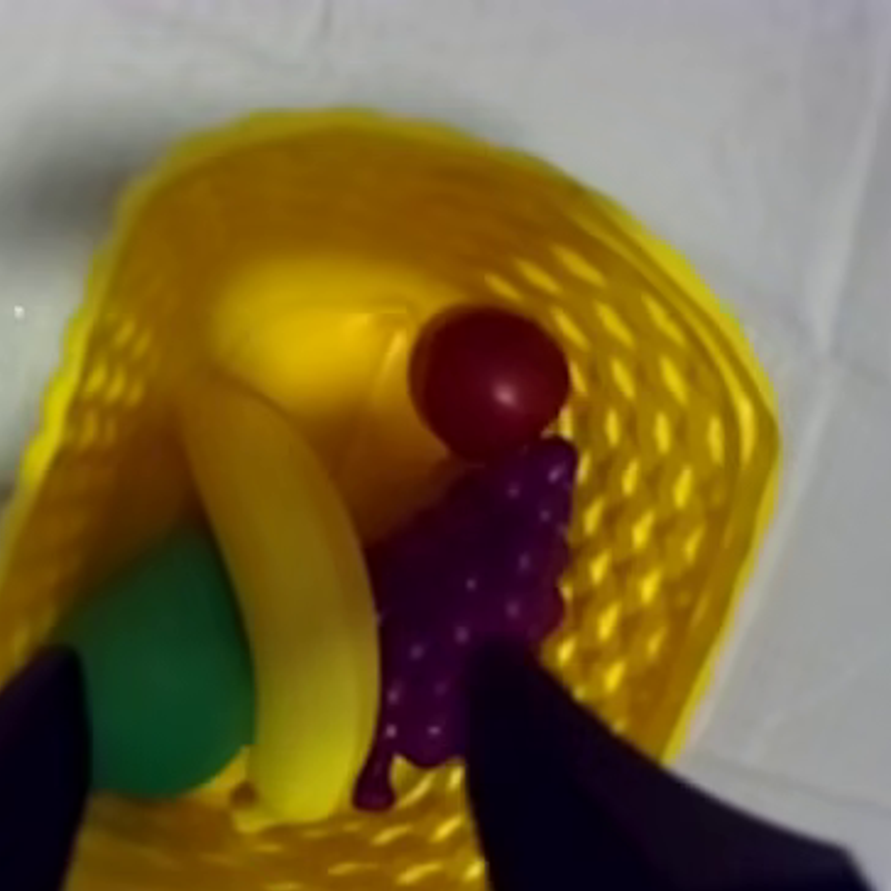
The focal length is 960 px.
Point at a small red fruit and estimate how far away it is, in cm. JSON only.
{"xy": [493, 380], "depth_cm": 27.5}
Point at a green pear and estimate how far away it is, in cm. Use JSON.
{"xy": [162, 664], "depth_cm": 24.7}
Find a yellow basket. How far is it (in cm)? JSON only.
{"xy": [689, 368], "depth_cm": 24.4}
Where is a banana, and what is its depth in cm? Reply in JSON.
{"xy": [287, 551], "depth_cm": 25.6}
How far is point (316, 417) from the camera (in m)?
0.302
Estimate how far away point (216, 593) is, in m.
0.261
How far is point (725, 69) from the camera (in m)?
0.314
